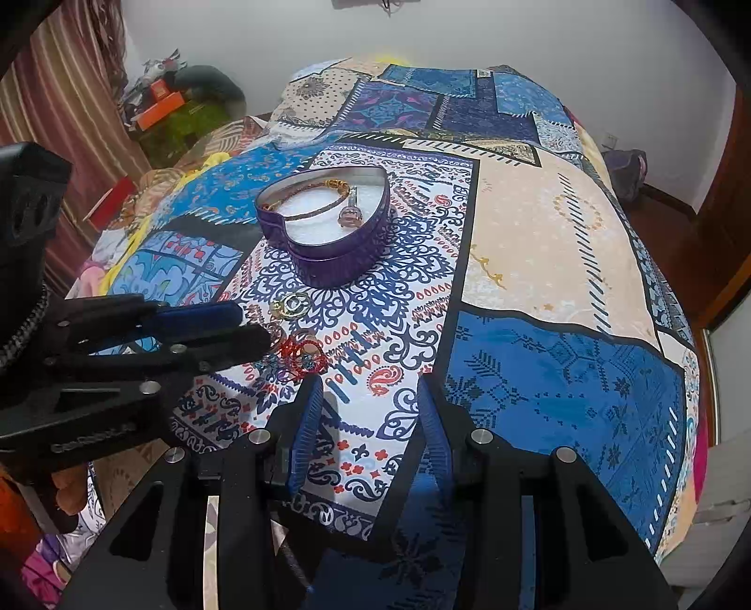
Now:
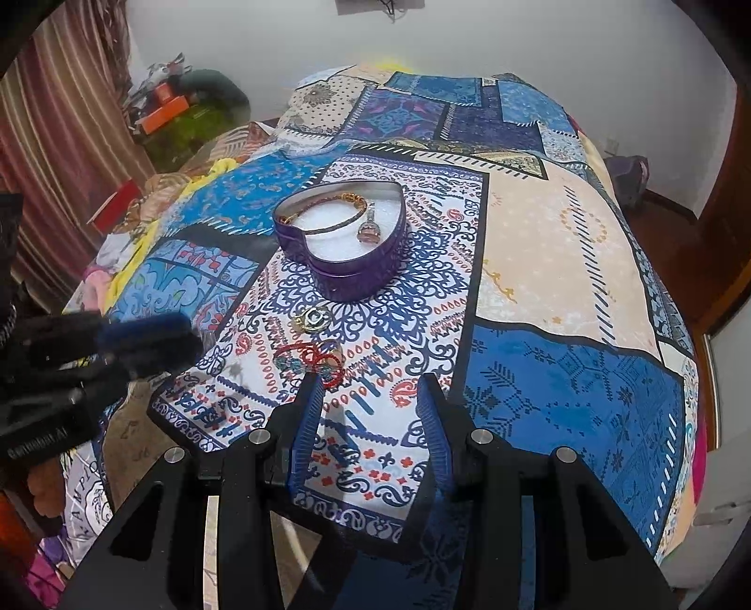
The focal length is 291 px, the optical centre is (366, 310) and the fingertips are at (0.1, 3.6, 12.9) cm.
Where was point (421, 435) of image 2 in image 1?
[398, 427]
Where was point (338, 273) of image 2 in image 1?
[317, 257]
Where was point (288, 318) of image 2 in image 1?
[269, 305]
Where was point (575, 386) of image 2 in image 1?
[567, 376]
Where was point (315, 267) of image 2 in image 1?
[294, 252]
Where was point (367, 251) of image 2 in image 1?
[346, 234]
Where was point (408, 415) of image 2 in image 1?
[385, 405]
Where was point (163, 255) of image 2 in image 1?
[150, 246]
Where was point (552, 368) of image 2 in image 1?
[542, 357]
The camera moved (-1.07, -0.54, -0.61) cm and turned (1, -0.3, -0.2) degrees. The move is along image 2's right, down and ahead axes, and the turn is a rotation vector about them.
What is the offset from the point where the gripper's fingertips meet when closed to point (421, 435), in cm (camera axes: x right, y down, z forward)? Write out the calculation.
Match in image 1: (398, 427)
Lens distortion: too large to triangulate
Depth ≈ 12.0 cm
Right of the camera ≈ 2.5 cm
Down from the camera ≈ 5.6 cm
Offset = (right, down, depth) - fingertips = (2.5, 5.6, 12.0) - (0.1, 3.6, 12.9) = (2.4, 2.0, -0.9) cm
Between the fingers? maybe
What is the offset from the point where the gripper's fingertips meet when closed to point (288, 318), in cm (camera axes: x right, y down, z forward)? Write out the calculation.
Match in image 1: (269, 305)
Lens distortion: too large to triangulate
Depth ≈ 18.4 cm
Right of the camera = (x - centre x) · depth / focal length = (288 - 366) · 18.4 / 291 = -4.9 cm
Down from the camera = (y - centre y) · depth / focal length = (318 - 310) · 18.4 / 291 = 0.5 cm
Offset = (right, down, depth) - fingertips = (-4.9, 0.5, 18.4) - (0.1, 3.6, 12.9) = (-5.0, -3.1, 5.5) cm
Between the fingers? no
